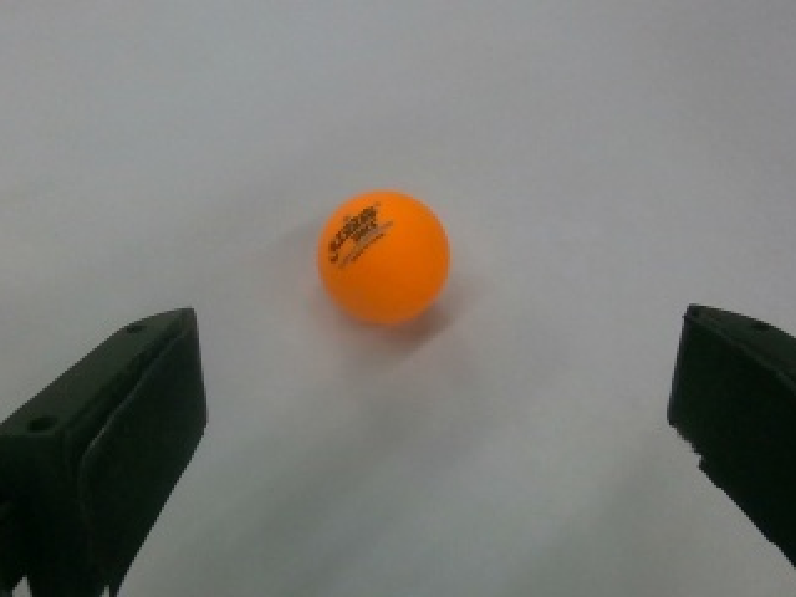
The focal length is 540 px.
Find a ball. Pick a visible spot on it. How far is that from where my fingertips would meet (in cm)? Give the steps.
Where the fingertips would meet: at (429, 334), depth ≈ 11.4 cm
Ball: at (384, 242), depth ≈ 14.8 cm
Ahead = object depth - fingertip depth = 14.8 - 11.4 = 3.4 cm
Right of the fingertips ≈ -0.9 cm
Down from the fingertips ≈ -2.3 cm
Total distance = √(ahead² + right² + down²) = √(3.4² + (-0.9)² + (-2.3)²) = 4.2 cm
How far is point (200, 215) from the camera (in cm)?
19.4
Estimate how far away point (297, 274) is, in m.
0.184
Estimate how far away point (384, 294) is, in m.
0.153
